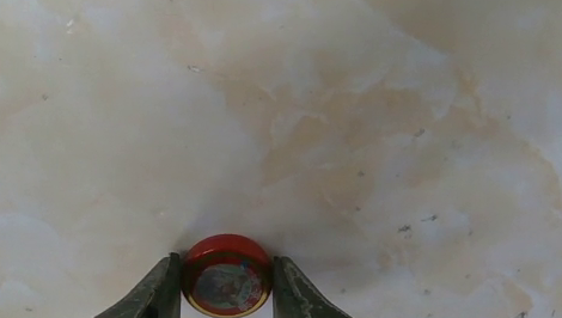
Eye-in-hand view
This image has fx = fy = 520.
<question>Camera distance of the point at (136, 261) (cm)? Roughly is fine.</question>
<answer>15 centimetres</answer>
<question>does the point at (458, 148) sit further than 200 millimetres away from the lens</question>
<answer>No</answer>
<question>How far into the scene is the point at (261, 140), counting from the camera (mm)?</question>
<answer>132 millimetres</answer>
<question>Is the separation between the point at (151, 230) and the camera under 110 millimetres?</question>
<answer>No</answer>
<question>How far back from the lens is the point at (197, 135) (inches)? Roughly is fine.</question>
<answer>5 inches</answer>
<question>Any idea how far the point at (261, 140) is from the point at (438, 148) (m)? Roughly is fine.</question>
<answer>0.05 metres</answer>
